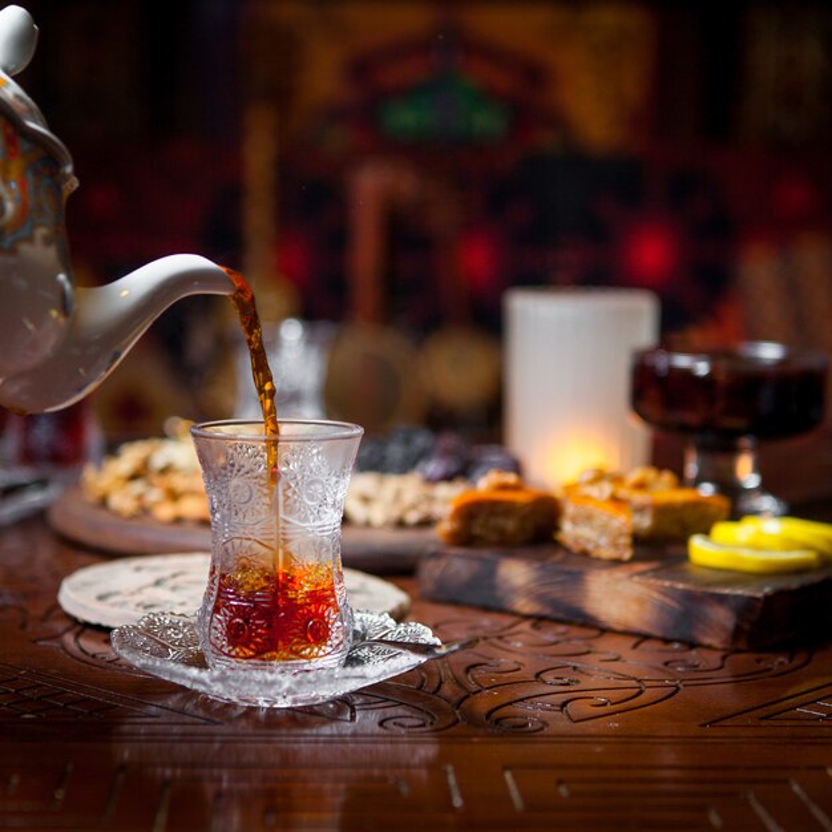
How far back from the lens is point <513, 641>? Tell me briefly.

About 79.9 cm from the camera.

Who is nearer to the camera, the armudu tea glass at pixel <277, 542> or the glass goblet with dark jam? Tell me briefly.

Going with the armudu tea glass.

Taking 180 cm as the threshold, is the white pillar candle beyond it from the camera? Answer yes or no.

No

